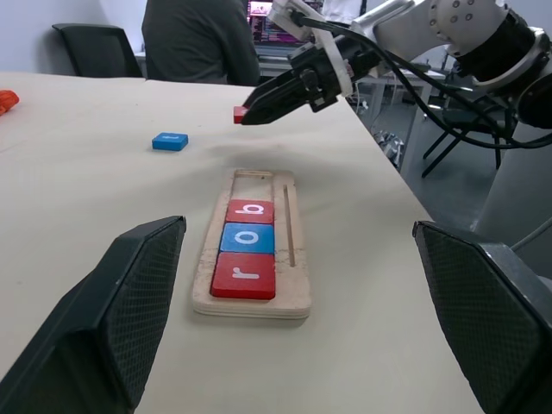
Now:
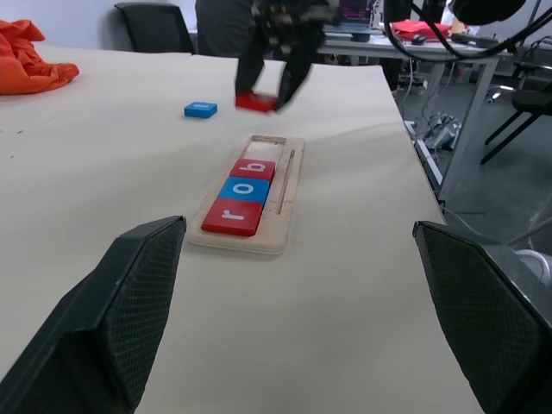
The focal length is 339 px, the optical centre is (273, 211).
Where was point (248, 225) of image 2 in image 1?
[266, 285]
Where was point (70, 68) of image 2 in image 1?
[8, 96]
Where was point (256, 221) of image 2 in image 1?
[272, 278]
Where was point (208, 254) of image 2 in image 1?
[223, 325]
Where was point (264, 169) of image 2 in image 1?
[263, 211]
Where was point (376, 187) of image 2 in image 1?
[379, 223]
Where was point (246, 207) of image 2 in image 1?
[256, 261]
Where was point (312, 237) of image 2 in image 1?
[334, 290]
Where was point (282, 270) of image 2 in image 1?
[314, 337]
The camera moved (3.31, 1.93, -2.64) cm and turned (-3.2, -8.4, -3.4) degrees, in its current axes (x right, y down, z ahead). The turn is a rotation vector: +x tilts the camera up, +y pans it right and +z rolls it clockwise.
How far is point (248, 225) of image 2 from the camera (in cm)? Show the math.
Same point in image 1: (266, 285)
Lens distortion: small
Without the rotation = (266, 285) rotated by (3.2, 8.4, 3.4) degrees = (312, 267)
Disparity in x = 312 - 248 = 64 px
Pixels from centre = 312 - 273 = 39 px
Depth = (focal length · move right - pixels from centre · move ahead) / disparity = (339 · 3.31 - 39 · (-2.64)) / 64 = (1122.09 - (-102.96)) / 64 = 1225.05 / 64 = 19.1 cm
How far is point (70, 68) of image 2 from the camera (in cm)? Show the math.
Same point in image 1: (8, 96)
Lens distortion: small
Without the rotation = (8, 96) rotated by (3.2, 8.4, 3.4) degrees = (83, 73)
Disparity in x = 83 - 70 = 13 px
Pixels from centre = 83 - 273 = -190 px
Depth = (focal length · move right - pixels from centre · move ahead) / disparity = (339 · 3.31 - (-190) · (-2.64)) / 13 = (1122.09 - 501.6) / 13 = 620.49 / 13 = 47.7 cm
